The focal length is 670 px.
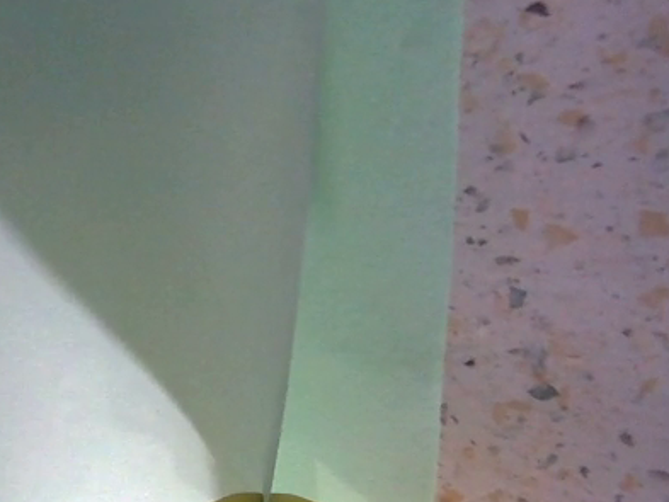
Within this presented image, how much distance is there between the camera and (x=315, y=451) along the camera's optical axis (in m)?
0.106

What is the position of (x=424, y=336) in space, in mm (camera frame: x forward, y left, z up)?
(89, -12, -11)

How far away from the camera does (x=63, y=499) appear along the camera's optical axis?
159 millimetres

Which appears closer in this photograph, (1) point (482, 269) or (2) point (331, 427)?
(1) point (482, 269)

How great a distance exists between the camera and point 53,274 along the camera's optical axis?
0.456 ft

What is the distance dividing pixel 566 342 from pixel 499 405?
0.041 feet

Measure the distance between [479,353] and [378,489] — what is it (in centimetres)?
2.9

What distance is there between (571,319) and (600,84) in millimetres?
25

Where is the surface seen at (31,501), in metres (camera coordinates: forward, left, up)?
(0.170, 0.083, -0.068)

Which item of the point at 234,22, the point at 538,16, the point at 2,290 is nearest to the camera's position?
the point at 538,16

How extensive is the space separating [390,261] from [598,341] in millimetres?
27

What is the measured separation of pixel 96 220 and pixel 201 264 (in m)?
0.029

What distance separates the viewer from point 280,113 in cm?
9.6

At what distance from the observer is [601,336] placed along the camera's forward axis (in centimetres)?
7.6

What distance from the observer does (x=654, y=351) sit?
2.87 inches

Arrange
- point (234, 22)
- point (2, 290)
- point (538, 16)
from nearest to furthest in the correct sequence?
point (538, 16) < point (234, 22) < point (2, 290)

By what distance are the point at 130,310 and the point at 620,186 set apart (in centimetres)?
9.0

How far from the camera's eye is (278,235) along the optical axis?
0.101 meters

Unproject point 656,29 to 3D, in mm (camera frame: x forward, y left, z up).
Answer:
(67, -30, 21)

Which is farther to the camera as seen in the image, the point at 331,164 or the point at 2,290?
the point at 2,290

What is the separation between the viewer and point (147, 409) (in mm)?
131

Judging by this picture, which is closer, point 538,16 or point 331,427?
point 538,16

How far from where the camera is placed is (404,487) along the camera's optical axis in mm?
97
